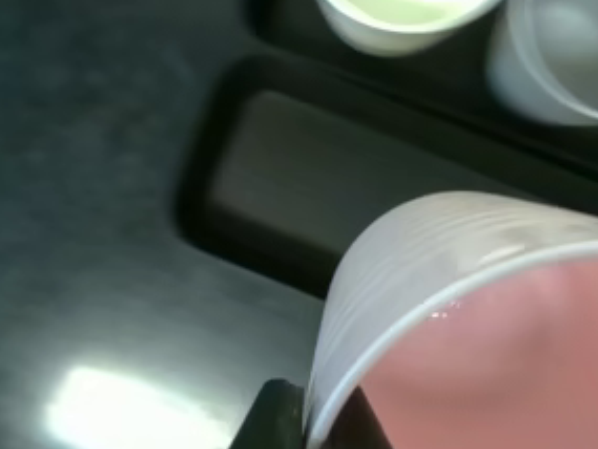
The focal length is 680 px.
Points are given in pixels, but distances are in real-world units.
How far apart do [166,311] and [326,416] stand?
24.9cm

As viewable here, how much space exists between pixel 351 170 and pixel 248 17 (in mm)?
87

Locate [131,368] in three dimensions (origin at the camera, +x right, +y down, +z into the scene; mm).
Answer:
(-79, 67, 317)

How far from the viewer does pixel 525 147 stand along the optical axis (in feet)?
1.014

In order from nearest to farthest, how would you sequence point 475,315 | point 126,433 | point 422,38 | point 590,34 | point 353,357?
point 353,357
point 475,315
point 422,38
point 590,34
point 126,433

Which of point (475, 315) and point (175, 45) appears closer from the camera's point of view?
point (475, 315)

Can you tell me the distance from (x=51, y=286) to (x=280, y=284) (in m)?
0.108

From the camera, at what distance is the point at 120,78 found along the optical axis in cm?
32.0

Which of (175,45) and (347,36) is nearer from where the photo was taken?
(347,36)

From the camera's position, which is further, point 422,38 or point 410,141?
point 410,141

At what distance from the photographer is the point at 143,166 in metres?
0.319

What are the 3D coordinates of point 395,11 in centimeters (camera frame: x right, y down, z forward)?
(3.5, -7.8, 25.0)

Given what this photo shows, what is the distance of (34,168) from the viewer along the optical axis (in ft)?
1.048

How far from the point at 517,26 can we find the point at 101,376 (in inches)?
9.17

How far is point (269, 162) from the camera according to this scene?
12.48 inches

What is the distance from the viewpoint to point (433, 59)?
31.5cm

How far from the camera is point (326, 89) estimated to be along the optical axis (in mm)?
316

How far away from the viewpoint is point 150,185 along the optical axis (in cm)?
31.9

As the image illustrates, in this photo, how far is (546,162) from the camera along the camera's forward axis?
30.7cm

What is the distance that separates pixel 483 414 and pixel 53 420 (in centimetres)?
23.4

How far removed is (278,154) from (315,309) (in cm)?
7.4

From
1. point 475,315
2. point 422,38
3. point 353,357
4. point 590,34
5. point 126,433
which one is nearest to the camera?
point 353,357

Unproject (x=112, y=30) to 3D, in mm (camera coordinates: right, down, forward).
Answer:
(-89, -93, 320)
